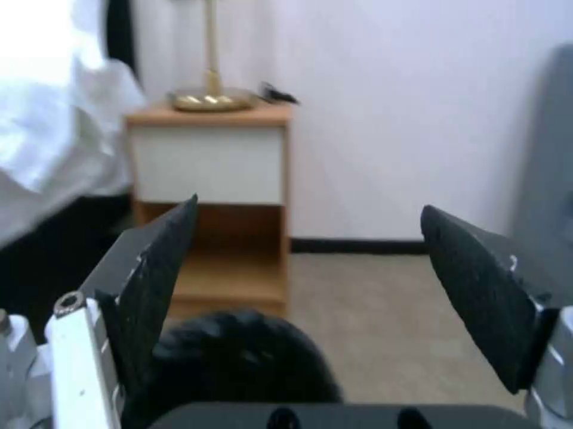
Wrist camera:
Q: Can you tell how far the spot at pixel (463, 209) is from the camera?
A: 1.069 m.
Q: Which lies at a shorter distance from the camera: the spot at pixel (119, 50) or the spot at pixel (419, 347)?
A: The spot at pixel (419, 347).
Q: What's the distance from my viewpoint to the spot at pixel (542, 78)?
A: 0.938 m.
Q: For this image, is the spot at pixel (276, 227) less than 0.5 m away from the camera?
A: No.
